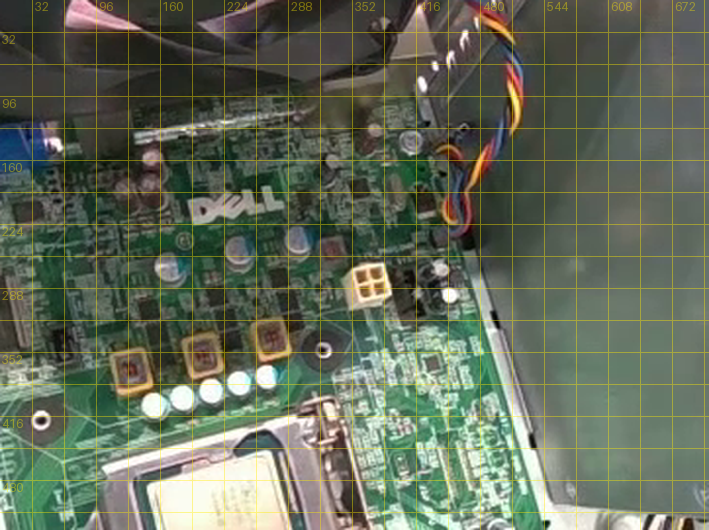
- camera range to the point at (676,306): 6.3 inches
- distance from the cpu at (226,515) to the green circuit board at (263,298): 2.4 inches
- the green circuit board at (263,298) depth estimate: 8.7 inches
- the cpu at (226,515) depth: 7.7 inches
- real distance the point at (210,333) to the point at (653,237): 4.5 inches
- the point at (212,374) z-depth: 8.0 inches
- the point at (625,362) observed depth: 7.2 inches
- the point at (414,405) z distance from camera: 8.7 inches
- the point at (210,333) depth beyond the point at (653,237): 1.7 inches
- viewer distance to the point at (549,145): 7.7 inches
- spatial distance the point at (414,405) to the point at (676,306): 3.4 inches
